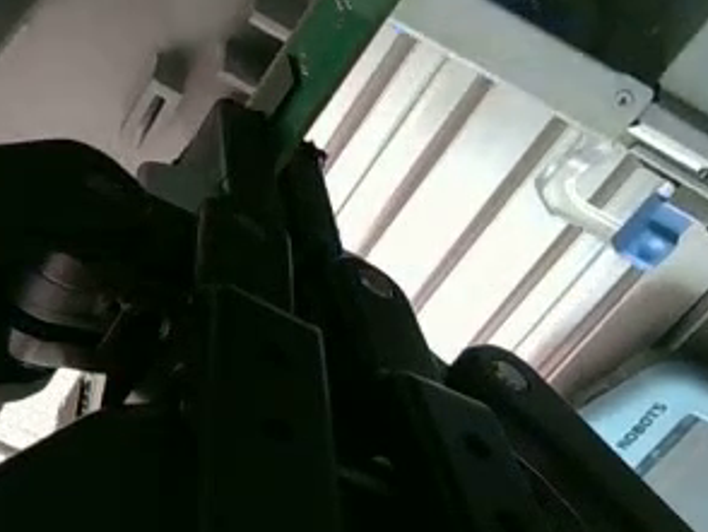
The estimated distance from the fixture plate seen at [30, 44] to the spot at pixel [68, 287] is 322 mm.
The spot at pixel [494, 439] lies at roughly 101 mm from the camera.
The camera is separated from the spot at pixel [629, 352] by 507 mm.
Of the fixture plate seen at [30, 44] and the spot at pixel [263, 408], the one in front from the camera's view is the spot at pixel [263, 408].
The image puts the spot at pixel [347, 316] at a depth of 129 mm.
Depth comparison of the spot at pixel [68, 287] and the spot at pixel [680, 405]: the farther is the spot at pixel [680, 405].
